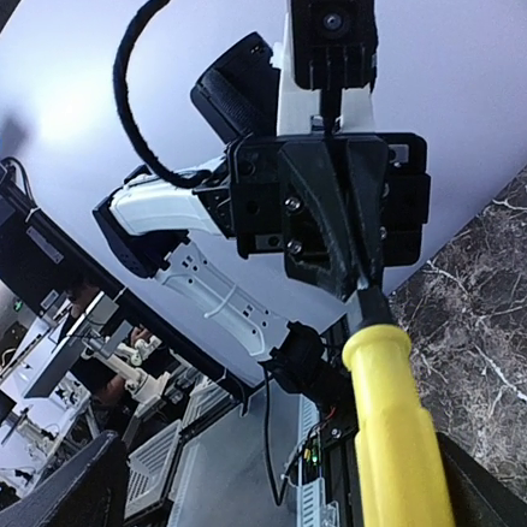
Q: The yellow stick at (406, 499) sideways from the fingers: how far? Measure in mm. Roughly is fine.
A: right: 26 mm
